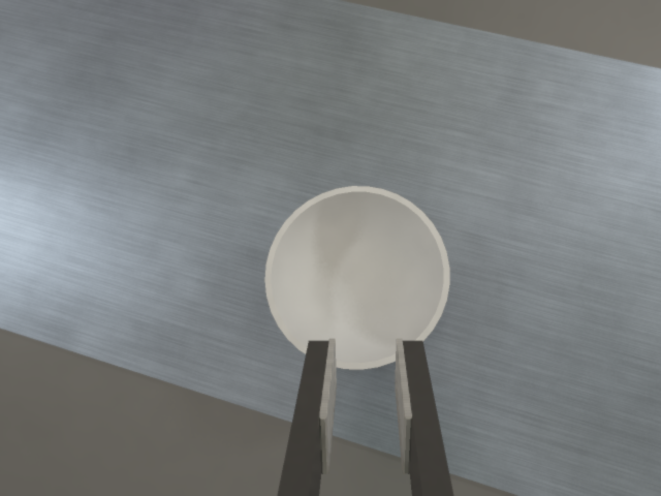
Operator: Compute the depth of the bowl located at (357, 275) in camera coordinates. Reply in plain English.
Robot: 25.8 centimeters or so.
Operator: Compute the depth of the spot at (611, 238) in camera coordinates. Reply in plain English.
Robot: 24.8 centimeters or so.
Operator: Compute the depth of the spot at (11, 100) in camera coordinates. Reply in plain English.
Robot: 31.7 centimeters or so.
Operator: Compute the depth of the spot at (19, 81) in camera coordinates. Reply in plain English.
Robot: 31.9 centimeters or so.
